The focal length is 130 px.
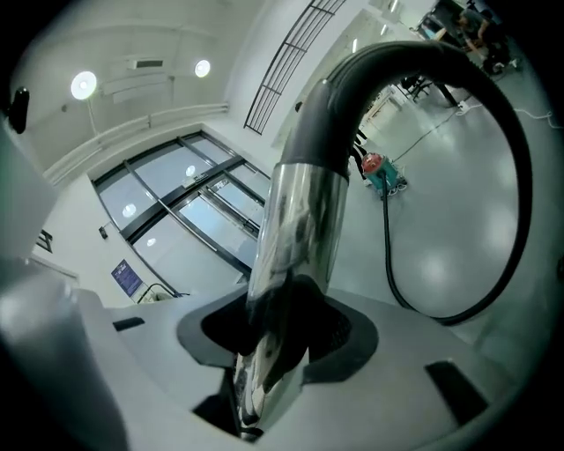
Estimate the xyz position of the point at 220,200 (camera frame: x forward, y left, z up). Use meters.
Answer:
(2.767, 1.245, 0.438)

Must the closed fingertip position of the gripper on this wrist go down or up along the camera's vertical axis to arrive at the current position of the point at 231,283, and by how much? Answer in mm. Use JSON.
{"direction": "down", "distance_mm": 1028}

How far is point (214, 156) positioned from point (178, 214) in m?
2.196

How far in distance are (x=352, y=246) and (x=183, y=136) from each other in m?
5.026

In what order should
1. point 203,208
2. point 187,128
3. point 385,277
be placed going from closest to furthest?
point 385,277 < point 203,208 < point 187,128

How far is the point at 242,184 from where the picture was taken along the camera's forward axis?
325.0 cm

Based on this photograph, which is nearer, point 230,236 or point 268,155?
point 230,236

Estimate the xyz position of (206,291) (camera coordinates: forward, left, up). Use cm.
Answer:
(184.9, 114.2, -113.9)

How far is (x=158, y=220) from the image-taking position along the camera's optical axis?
1946 mm

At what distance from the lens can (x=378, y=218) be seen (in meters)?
1.195

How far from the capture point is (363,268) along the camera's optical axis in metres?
1.002

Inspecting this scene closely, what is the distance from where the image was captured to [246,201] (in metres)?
3.105

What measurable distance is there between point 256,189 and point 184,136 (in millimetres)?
2934

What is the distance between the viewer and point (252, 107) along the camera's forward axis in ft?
12.225

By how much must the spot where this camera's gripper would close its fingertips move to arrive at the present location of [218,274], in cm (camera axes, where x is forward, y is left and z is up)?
(196.0, 100.6, -86.6)

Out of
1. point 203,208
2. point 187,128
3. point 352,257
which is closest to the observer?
point 352,257

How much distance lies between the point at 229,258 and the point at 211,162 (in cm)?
255.5

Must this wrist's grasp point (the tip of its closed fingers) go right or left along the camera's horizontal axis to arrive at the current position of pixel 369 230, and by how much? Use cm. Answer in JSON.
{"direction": "right", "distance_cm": 96.6}

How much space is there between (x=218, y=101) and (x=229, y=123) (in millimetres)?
1093

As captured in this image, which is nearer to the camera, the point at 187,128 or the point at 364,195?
the point at 364,195

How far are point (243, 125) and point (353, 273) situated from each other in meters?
5.505

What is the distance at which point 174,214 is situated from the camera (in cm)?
209.0

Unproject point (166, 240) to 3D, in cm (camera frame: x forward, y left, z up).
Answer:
(188.3, 191.4, -35.3)

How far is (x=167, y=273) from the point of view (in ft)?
5.474

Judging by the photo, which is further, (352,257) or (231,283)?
(231,283)

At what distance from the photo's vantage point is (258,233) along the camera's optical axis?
110.81 inches

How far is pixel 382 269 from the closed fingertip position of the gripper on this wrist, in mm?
1120
